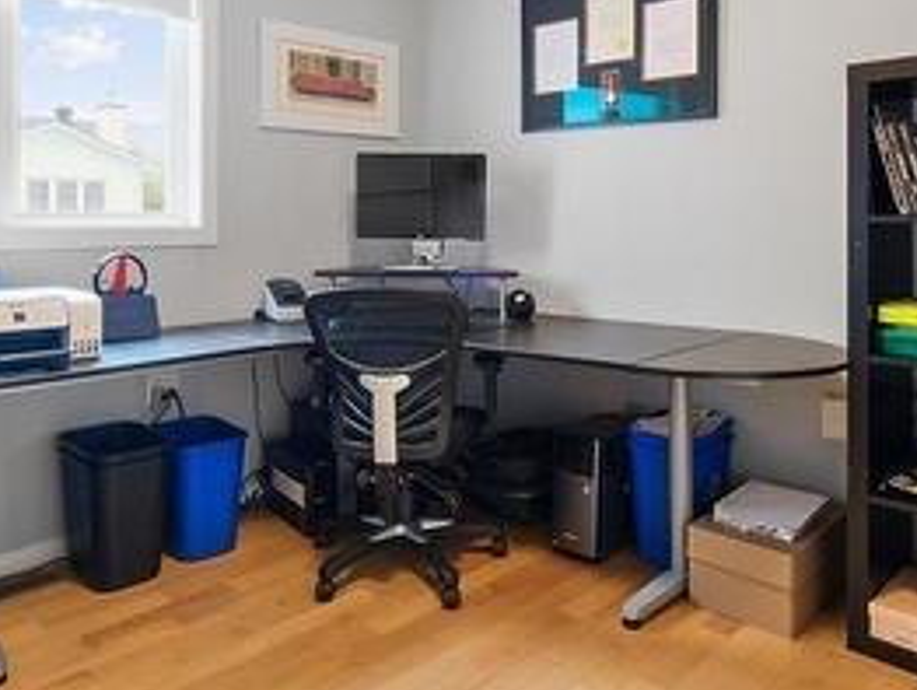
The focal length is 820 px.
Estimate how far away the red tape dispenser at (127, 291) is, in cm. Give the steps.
Edges: (117, 251), (134, 341)
Physical span ≈ 32.1 cm
Apparent span = √((134 - 117)² + (341 - 251)²) = 92 px
Depth = focal length · physical span / apparent span = 820 · 32.1 / 92 = 286.1 cm
